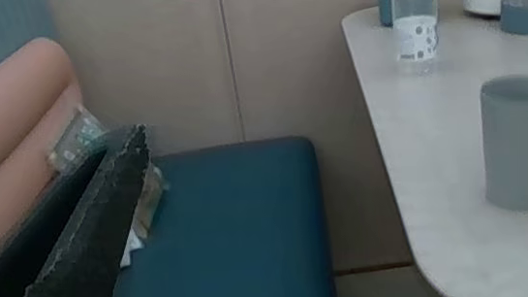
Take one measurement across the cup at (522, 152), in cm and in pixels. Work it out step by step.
True size ≈ 13.0 cm
Endpoints: (522, 76), (522, 210)
Size in the image = 210 - 76 = 134 px
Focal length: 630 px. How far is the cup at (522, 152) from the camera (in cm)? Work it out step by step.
Depth = focal length × true size / size in the image = 630 × 13.0 / 134 = 61.1 cm
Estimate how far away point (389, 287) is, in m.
1.559
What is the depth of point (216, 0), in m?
1.445
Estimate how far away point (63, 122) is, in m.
1.246
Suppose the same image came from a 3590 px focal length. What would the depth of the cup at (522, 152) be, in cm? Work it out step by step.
Depth = focal length × true size / size in the image = 3590 × 13.0 / 134 = 348.3 cm
